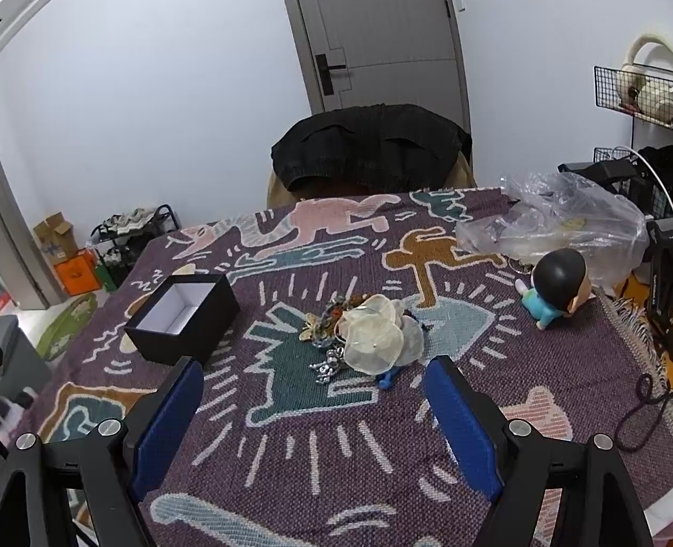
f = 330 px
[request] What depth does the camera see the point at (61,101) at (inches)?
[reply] 55.4 inches
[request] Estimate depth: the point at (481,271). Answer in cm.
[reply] 41.3 centimeters
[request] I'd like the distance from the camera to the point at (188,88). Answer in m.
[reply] 1.519 meters
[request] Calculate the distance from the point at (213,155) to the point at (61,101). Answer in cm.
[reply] 129.6 centimeters
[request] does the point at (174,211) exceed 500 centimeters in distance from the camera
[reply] no
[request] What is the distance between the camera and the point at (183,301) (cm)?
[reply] 45.7 centimeters
